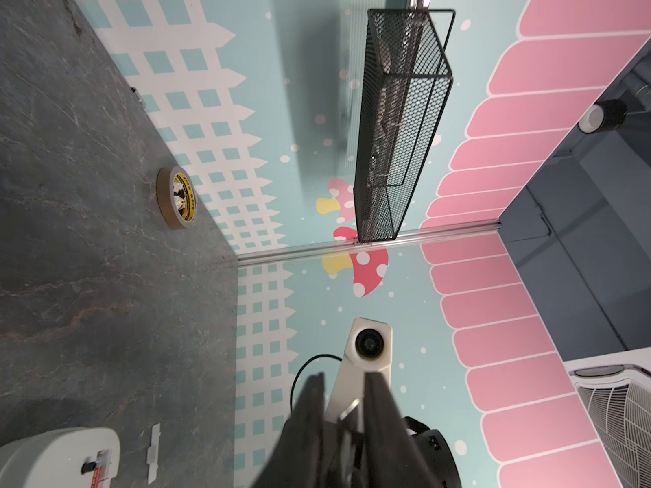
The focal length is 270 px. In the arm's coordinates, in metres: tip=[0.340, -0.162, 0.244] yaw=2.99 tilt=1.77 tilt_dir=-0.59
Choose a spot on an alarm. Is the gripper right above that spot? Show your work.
Alarm: at (52, 454)
Going straight down, the gripper lands: left of the image
Offset right in the image: about -0.030 m, ignoring height (the point only appears right of the landing spot because of the viewpoint)
Offset up in the image: about 0.125 m
Image right, in the arm's axes = (cos(yaw), sin(yaw)) = (cos(2.99), sin(2.99)) = (-0.989, 0.151)
Image up, in the arm's axes = (-sin(yaw), cos(yaw)) = (-0.151, -0.989)
Move = offset right * image right + offset up * image up = -0.030 * (-0.989, 0.151) + 0.125 * (-0.151, -0.989) = (0.011, -0.128) m
Target = tip + move = (0.340, -0.162) + (0.011, -0.128) = (0.351, -0.290) m
Length of the move = sqrt(0.011^2 + (-0.128)^2) = 0.128 m
Lined up (within 0.02 m)? 0.128 >= 0.02, so no
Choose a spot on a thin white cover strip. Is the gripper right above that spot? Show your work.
Thin white cover strip: at (154, 452)
Going straight down, the gripper lands: left of the image
Offset right in the image: about -0.045 m, ignoring height (the point only appears right of the landing spot because of the viewpoint)
Offset up in the image: about 0.315 m
Image right, in the arm's axes = (cos(yaw), sin(yaw)) = (cos(2.99), sin(2.99)) = (-0.989, 0.151)
Image up, in the arm's axes = (-sin(yaw), cos(yaw)) = (-0.151, -0.989)
Move = offset right * image right + offset up * image up = -0.045 * (-0.989, 0.151) + 0.315 * (-0.151, -0.989) = (-0.003, -0.318) m
Target = tip + move = (0.340, -0.162) + (-0.003, -0.318) = (0.337, -0.480) m
Length of the move = sqrt((-0.003)^2 + (-0.318)^2) = 0.318 m
Lined up (within 0.02 m)? 0.318 >= 0.02, so no
